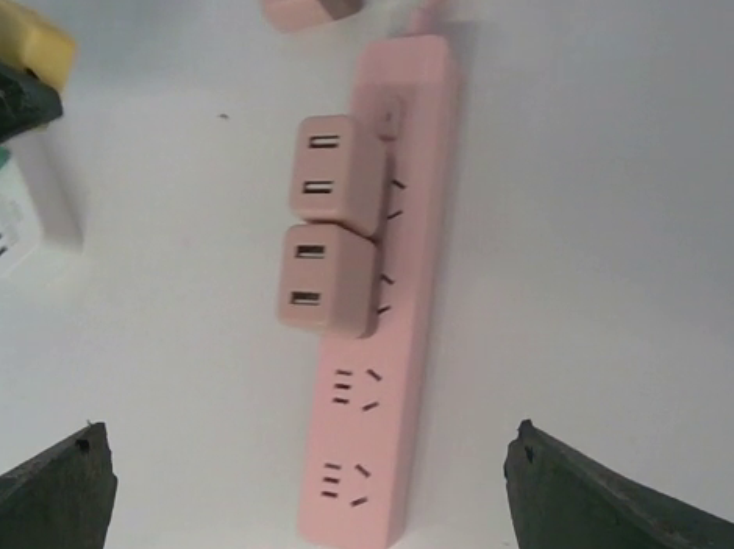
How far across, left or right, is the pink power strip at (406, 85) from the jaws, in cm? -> The left-right offset of the pink power strip at (406, 85) with respect to the end effector is 4.1 cm right.
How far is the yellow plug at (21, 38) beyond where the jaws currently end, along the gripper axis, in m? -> The remaining forward travel before the fingers are even with the yellow plug at (21, 38) is 0.207 m.
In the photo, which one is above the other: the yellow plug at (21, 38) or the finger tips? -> The yellow plug at (21, 38) appears above the finger tips in the photo.
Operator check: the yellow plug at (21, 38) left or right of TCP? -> With respect to the fingers, the yellow plug at (21, 38) is located on the left.
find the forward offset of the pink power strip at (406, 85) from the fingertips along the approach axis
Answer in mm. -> The approach-axis offset between the TCP and the pink power strip at (406, 85) is 199 mm.
